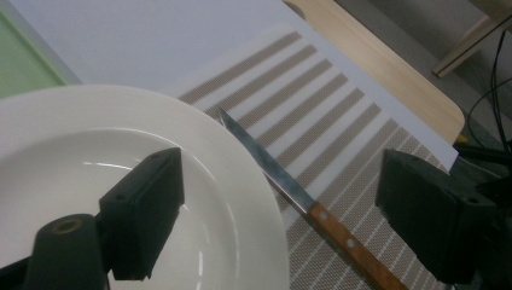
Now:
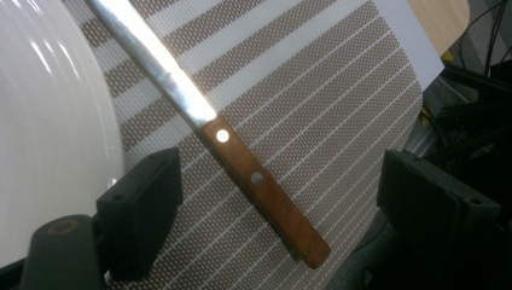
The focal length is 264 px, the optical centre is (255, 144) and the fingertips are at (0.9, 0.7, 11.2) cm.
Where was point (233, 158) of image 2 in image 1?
[332, 230]
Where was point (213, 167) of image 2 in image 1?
[317, 239]
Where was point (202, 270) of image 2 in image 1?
out of view
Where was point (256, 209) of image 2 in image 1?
[353, 269]
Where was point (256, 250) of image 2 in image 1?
out of view
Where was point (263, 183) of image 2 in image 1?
[356, 246]
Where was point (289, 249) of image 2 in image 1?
out of view
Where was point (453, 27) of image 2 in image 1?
[454, 123]
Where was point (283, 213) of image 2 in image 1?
[374, 269]
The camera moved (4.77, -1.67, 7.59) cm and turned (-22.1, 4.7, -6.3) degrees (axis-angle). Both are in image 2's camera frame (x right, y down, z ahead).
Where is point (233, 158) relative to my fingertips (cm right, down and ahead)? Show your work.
In image 1: (332, 230)
Lens distortion: small
Without the rotation = (332, 230) rotated by (22.1, -4.7, 6.3) degrees = (302, 131)
Shift in x = 302 − 233 = 69 px
Pixels from centre = 302 − 255 = 47 px
Depth = (focal length × move right − pixels from centre × move ahead) / shift = (264 × 4.77 − 47 × 7.59) / 69 = (1259.28 − 356.73) / 69 = 902.55 / 69 = 13.1 cm
Right of the camera = (x − centre x) × depth / focal length = (233 − 255) × 13.1 / 264 = -1.1 cm
Down from the camera = (y − centre y) × depth / focal length = (158 − 144) × 13.1 / 264 = 0.7 cm
From the fingertips = (right, down, depth) − fingertips = (-1.1, 0.7, 13.1) − (0.9, 0.7, 11.2) = (-2.0, 0.0, 1.9) cm
Between the fingers? no
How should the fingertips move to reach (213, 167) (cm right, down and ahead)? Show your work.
In image 1: (317, 239)
Lens distortion: small
Without the rotation = (317, 239) rotated by (22.1, -4.7, 6.3) degrees = (287, 137)
Shift in x = 287 − 213 = 74 px
Pixels from centre = 287 − 255 = 32 px
Depth = (focal length × move right − pixels from centre × move ahead) / shift = (264 × 4.77 − 32 × 7.59) / 74 = (1259.28 − 242.88) / 74 = 1016.4 / 74 = 13.7 cm
Right of the camera = (x − centre x) × depth / focal length = (213 − 255) × 13.7 / 264 = -2.2 cm
Down from the camera = (y − centre y) × depth / focal length = (167 − 144) × 13.7 / 264 = 1.2 cm
From the fingertips = (right, down, depth) − fingertips = (-2.2, 1.2, 13.7) − (0.9, 0.7, 11.2) = (-3.1, 0.5, 2.5) cm
Between the fingers? no
